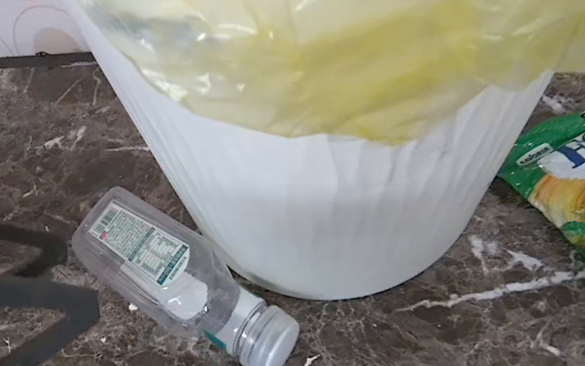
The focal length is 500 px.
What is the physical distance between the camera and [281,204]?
0.24m

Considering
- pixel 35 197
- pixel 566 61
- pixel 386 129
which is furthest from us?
pixel 35 197

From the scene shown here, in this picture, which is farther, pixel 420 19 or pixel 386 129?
pixel 386 129

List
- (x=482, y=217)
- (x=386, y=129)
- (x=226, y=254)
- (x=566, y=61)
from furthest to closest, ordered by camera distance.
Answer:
(x=482, y=217) → (x=226, y=254) → (x=386, y=129) → (x=566, y=61)

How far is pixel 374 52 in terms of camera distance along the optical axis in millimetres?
152

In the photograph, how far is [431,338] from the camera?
0.33m

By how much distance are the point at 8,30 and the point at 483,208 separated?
1.640ft

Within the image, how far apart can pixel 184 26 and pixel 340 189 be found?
11.0 centimetres

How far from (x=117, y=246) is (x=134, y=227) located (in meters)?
0.02

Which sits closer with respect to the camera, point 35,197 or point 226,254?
point 226,254

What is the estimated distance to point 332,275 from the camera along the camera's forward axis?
0.31 m

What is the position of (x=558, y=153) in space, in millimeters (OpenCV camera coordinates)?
(168, -14, 372)

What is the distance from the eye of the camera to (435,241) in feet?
1.02

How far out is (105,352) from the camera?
0.34 meters

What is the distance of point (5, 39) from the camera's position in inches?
21.10

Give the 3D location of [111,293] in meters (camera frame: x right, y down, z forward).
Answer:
(-0.141, 0.080, 0.361)

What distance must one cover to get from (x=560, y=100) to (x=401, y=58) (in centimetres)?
30.6

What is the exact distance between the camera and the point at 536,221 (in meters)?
0.37

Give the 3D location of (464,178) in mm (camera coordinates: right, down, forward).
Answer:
(77, 1, 255)

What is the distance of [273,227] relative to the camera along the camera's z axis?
0.26m

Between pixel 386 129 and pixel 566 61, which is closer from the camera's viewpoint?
pixel 566 61

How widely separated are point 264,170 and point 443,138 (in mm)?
70

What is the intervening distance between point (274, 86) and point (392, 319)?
0.23 meters
